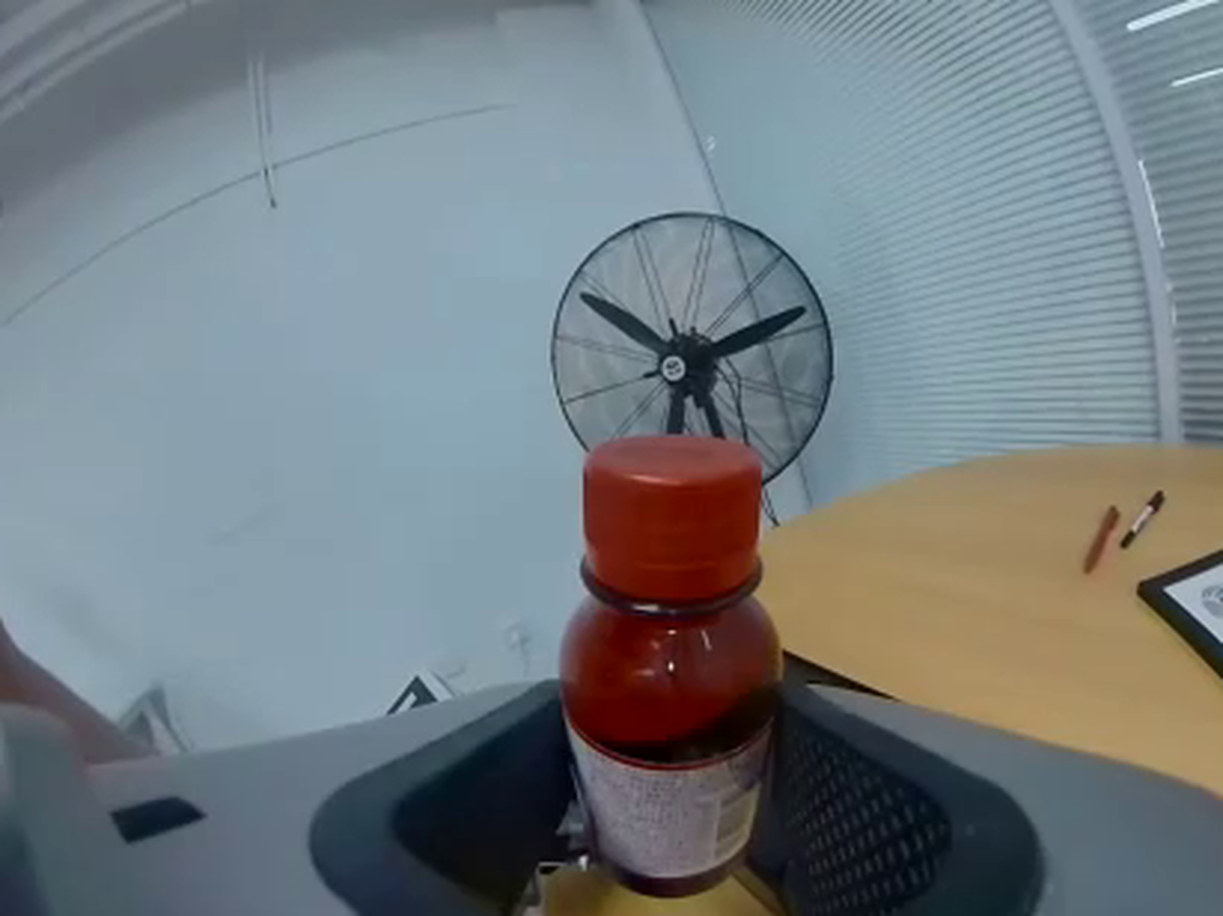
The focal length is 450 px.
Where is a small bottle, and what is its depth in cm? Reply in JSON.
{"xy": [671, 649], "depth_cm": 8.4}
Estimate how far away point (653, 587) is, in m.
0.081
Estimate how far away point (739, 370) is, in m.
1.217
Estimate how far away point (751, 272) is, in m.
1.048
